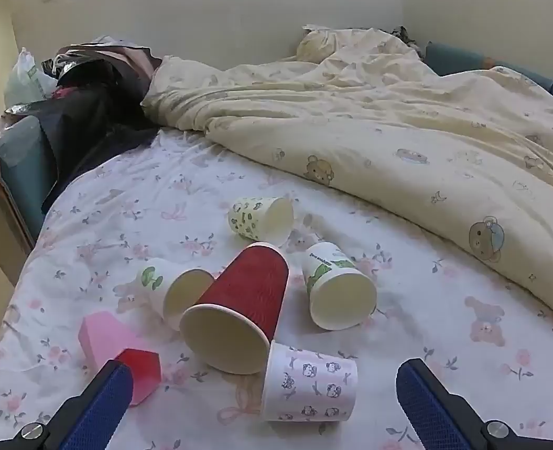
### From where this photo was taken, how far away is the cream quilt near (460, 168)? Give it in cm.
Around 43.5 centimeters.

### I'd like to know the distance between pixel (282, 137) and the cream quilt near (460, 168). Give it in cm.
Around 31.6 centimeters.

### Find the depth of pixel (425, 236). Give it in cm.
Around 41.0 centimeters.

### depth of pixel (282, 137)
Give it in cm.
Around 58.6 centimeters.

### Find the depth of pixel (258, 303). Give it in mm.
Around 272 millimeters.

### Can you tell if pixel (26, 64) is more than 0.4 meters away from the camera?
Yep.

